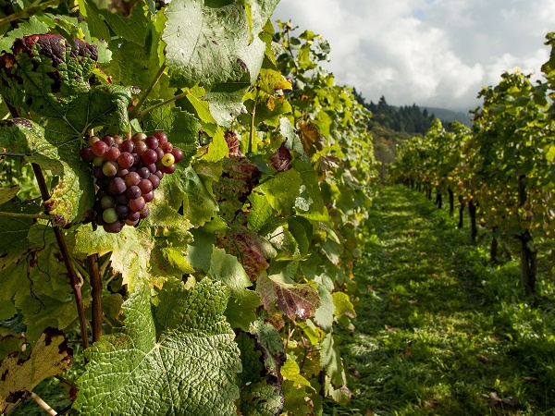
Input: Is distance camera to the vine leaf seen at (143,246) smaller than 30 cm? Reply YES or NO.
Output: NO.
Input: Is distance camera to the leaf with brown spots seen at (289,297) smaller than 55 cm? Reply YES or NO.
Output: NO.
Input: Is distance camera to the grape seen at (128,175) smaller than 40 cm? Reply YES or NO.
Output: NO.
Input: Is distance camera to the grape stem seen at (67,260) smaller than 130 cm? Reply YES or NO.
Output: YES.
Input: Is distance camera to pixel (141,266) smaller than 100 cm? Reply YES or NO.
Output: YES.
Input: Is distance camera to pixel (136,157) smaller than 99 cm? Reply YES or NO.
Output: YES.
